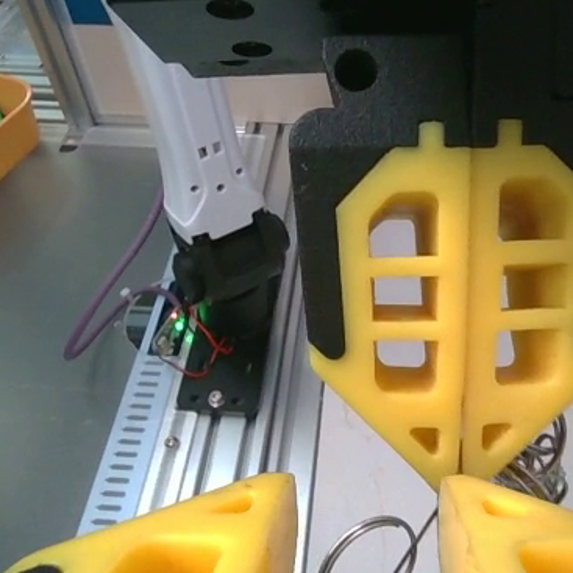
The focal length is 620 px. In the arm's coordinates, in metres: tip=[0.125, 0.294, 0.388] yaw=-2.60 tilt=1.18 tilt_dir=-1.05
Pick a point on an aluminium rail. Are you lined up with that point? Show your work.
Aluminium rail: at (199, 453)
Going straight down, the gripper lands: below the image
Offset right in the image ≈ -0.120 m
Offset up in the image ≈ 0.182 m
Image right, in the arm's axes = (cos(yaw), sin(yaw)) = (cos(-2.60), sin(-2.60)) = (-0.857, -0.516)
Image up, in the arm's axes = (-sin(yaw), cos(yaw)) = (0.516, -0.857)
Move = offset right · image right + offset up · image up = -0.120 · (-0.857, -0.516) + 0.182 · (0.516, -0.857) = (0.197, -0.094) m
New position = tip + move = (0.125, 0.294) + (0.197, -0.094) = (0.322, 0.200) m
Distance to move = √(0.197² + (-0.094)²) = 0.218 m
Lined up (within 0.02 m)? 0.218 ≥ 0.02, so no
